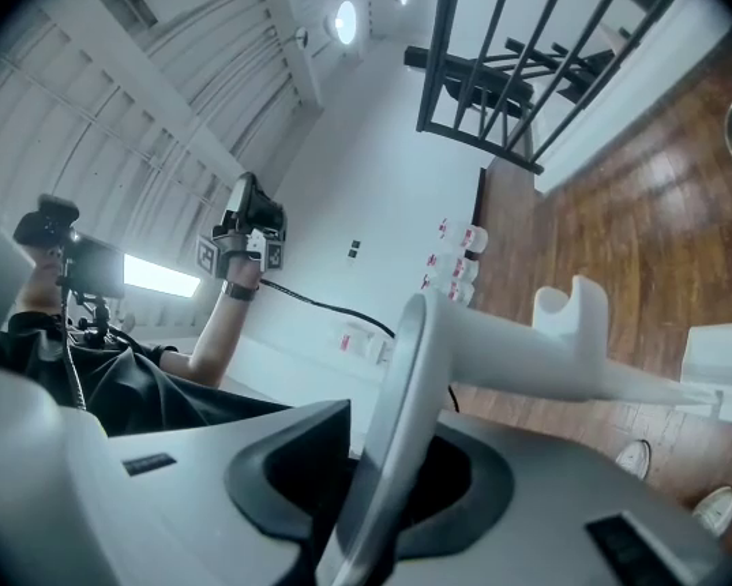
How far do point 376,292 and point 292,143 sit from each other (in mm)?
2469

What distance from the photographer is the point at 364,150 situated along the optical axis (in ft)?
8.124

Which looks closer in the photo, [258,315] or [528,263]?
[528,263]

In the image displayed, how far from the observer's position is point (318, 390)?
2076 millimetres

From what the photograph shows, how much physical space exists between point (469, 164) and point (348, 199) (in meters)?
1.707

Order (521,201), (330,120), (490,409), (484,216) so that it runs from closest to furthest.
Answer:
(490,409)
(521,201)
(484,216)
(330,120)

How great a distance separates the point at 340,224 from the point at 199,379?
2.328 meters

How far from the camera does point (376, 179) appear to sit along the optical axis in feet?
7.975

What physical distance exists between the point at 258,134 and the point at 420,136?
2.157 meters

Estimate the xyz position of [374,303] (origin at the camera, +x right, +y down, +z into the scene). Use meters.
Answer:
(0.092, 0.115, 2.307)

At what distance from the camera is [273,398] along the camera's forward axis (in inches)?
82.31

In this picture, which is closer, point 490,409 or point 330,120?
point 490,409

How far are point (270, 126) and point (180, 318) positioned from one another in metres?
2.747

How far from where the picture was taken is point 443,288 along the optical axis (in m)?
2.040

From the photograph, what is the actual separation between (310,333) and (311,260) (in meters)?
0.850

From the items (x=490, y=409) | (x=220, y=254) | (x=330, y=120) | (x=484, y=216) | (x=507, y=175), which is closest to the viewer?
(x=220, y=254)

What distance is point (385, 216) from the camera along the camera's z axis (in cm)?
239.0

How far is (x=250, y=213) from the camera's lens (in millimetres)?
329

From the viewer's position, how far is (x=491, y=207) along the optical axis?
77.37 inches

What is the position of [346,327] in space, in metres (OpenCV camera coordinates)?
(-0.196, 0.355, 2.080)

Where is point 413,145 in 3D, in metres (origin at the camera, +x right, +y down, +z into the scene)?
(0.633, -2.017, 2.437)

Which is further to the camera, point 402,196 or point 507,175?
point 402,196

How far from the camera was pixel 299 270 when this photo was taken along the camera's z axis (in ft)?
7.872
